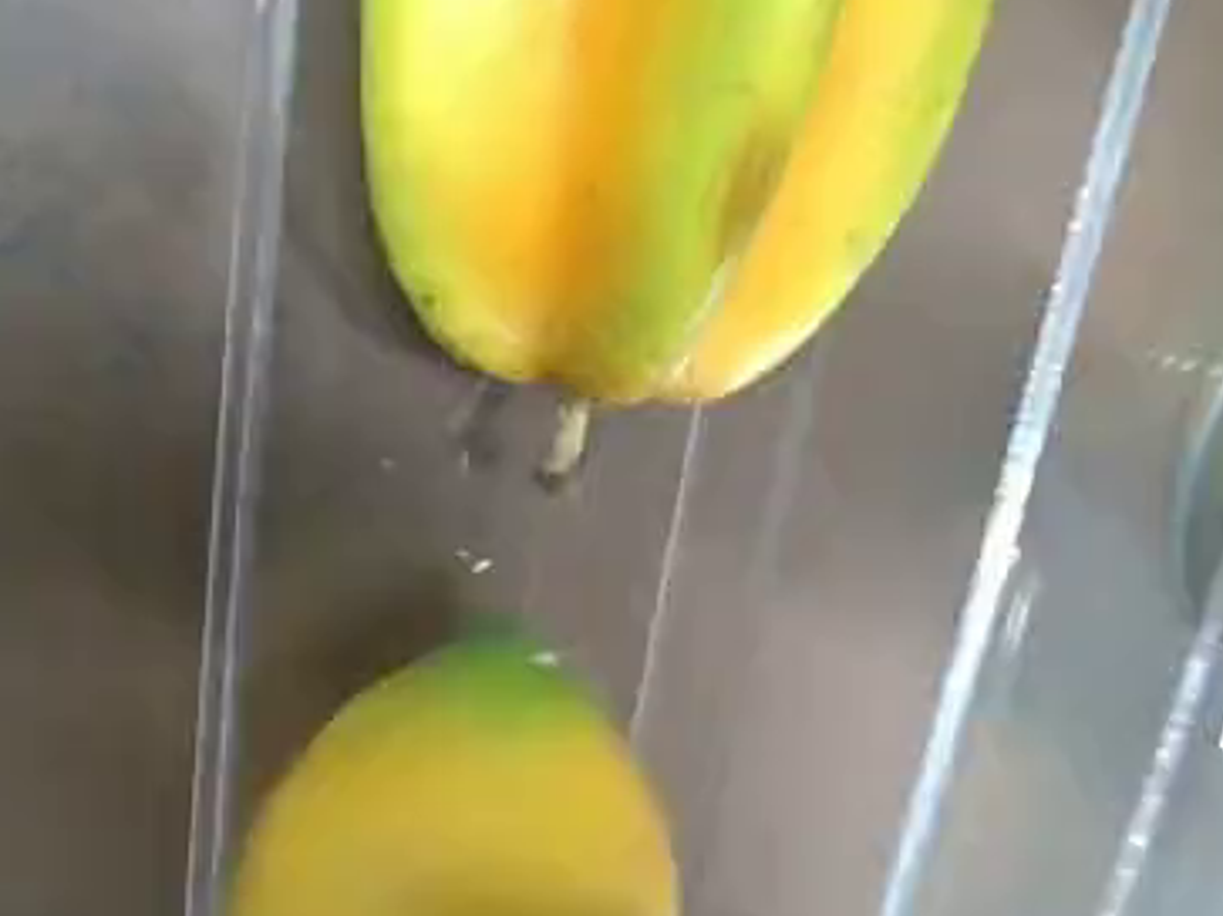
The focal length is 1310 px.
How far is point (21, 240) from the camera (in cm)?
17.0
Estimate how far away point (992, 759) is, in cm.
24.9
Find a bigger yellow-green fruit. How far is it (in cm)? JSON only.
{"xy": [688, 79], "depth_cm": 12.4}
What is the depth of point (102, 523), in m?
0.187
